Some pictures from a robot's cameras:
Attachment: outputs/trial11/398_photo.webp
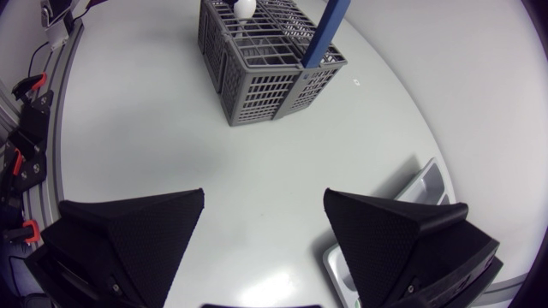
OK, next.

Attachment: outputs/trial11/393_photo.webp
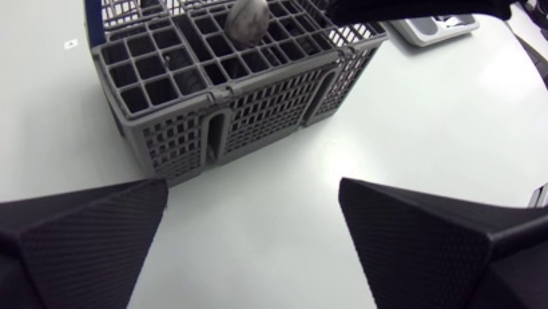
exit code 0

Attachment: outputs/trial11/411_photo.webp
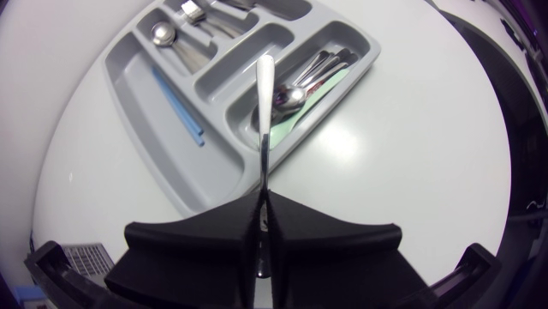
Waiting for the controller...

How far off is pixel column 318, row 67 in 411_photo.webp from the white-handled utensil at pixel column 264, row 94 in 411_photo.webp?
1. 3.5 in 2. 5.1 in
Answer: 2. 5.1 in
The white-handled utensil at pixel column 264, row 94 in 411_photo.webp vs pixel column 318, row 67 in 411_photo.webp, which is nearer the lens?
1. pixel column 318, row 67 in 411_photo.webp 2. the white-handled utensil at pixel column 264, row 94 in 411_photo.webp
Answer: 2. the white-handled utensil at pixel column 264, row 94 in 411_photo.webp
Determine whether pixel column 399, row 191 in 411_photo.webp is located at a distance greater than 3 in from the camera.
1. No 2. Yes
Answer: 2. Yes
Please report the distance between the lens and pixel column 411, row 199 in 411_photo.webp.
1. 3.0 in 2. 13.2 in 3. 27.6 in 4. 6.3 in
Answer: 4. 6.3 in
